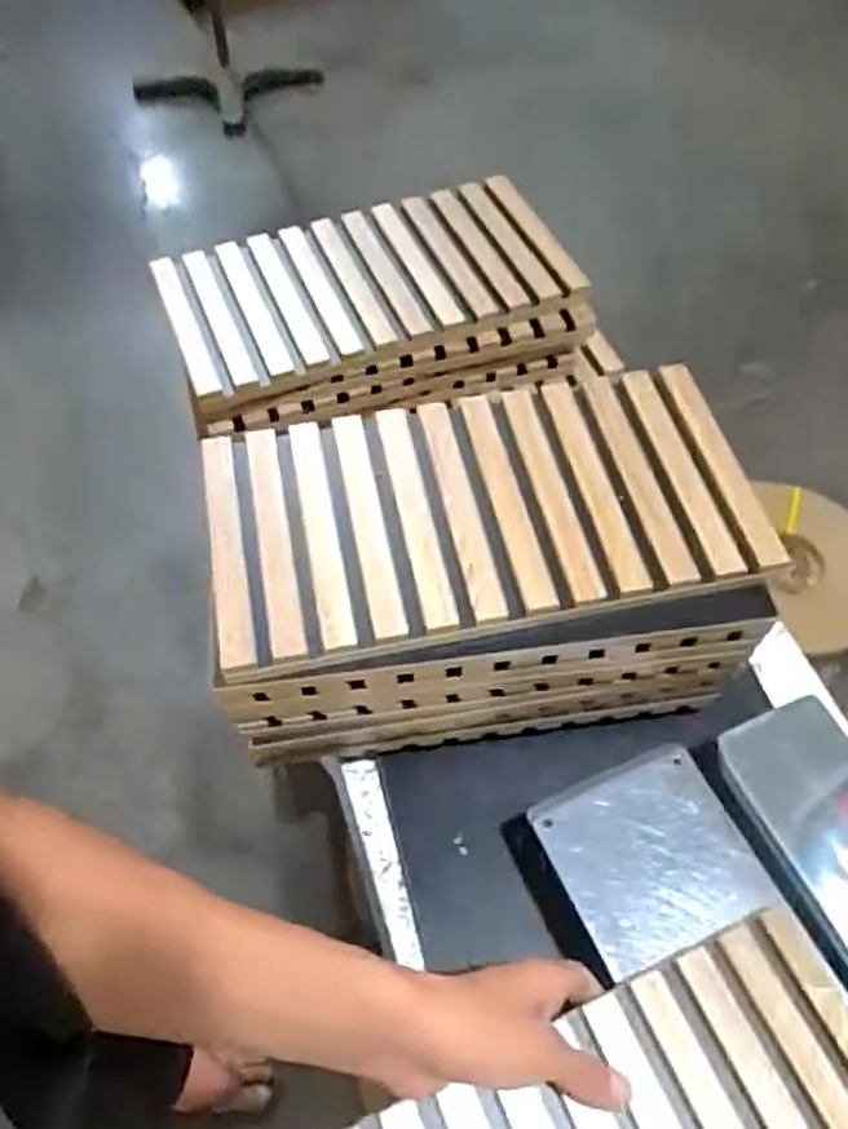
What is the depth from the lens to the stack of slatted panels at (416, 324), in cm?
76.5
